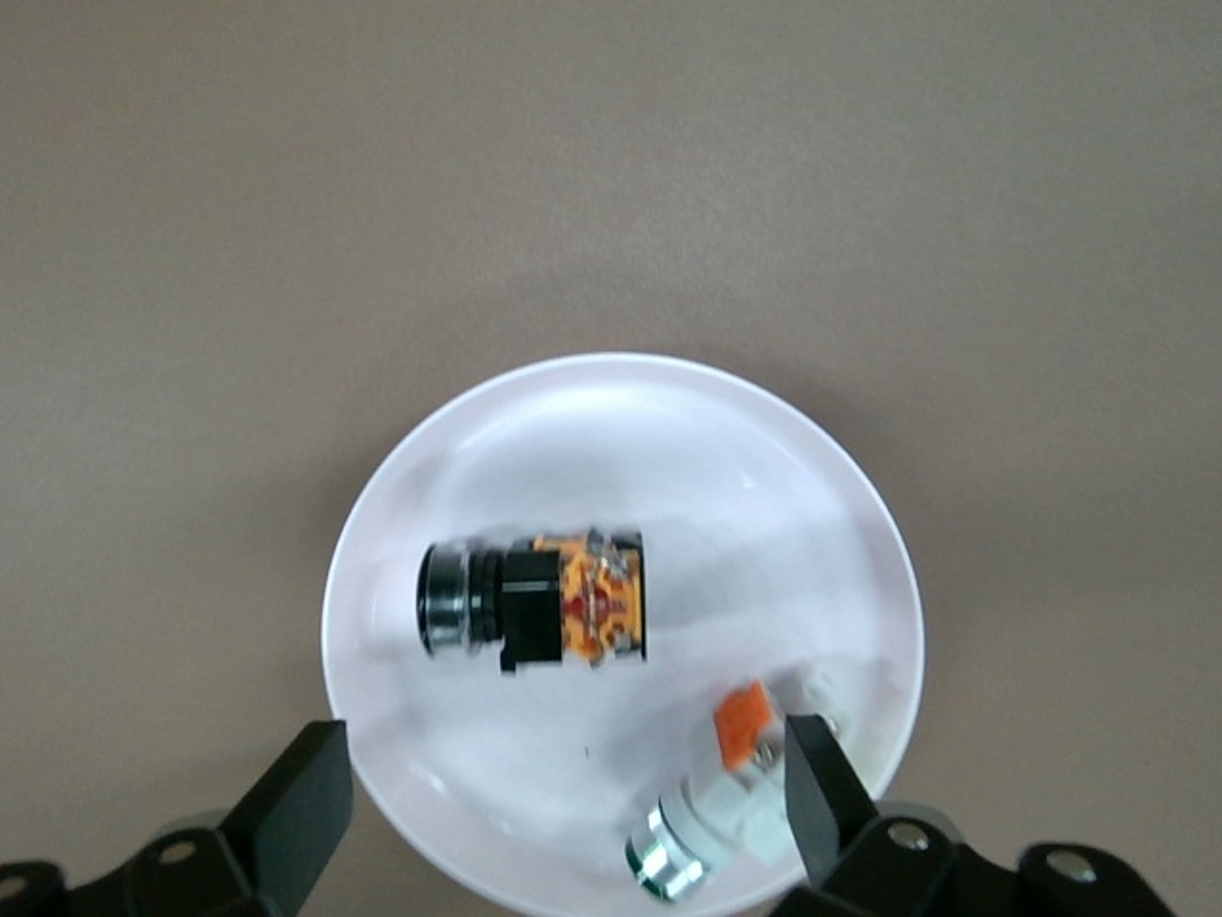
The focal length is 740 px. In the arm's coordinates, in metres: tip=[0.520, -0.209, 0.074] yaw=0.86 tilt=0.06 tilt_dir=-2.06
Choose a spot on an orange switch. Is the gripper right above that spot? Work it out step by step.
Orange switch: at (537, 600)
Going straight down, the gripper lands at: (587, 644)
Gap right in the image ≈ -0.014 m
Gap up in the image ≈ 0.013 m
Image right, in the arm's axes = (cos(yaw), sin(yaw)) = (cos(0.86), sin(0.86)) = (0.652, 0.758)
Image up, in the arm's axes = (-sin(yaw), cos(yaw)) = (-0.758, 0.652)
Move = gap right × image right + gap up × image up = -0.014 × (0.652, 0.758) + 0.013 × (-0.758, 0.652) = (-0.019, -0.002) m
Target = tip + move = (0.520, -0.209) + (-0.019, -0.002) = (0.501, -0.211) m
Distance to move = √((-0.019)² + (-0.002)²) = 0.019 m
Lined up (within 0.02 m)? 0.019 < 0.02, so yes
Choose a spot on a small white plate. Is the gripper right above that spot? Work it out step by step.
Small white plate: at (631, 459)
Going straight down, the gripper lands at: (587, 644)
Gap right in the image ≈ 0.012 m
Gap up in the image ≈ 0.052 m
Image right, in the arm's axes = (cos(yaw), sin(yaw)) = (cos(0.86), sin(0.86)) = (0.652, 0.758)
Image up, in the arm's axes = (-sin(yaw), cos(yaw)) = (-0.758, 0.652)
Move = gap right × image right + gap up × image up = 0.012 × (0.652, 0.758) + 0.052 × (-0.758, 0.652) = (-0.032, 0.043) m
Target = tip + move = (0.520, -0.209) + (-0.032, 0.043) = (0.488, -0.166) m
Distance to move = √((-0.032)² + 0.043²) = 0.054 m
Lined up (within 0.02 m)? 0.054 ≥ 0.02, so no
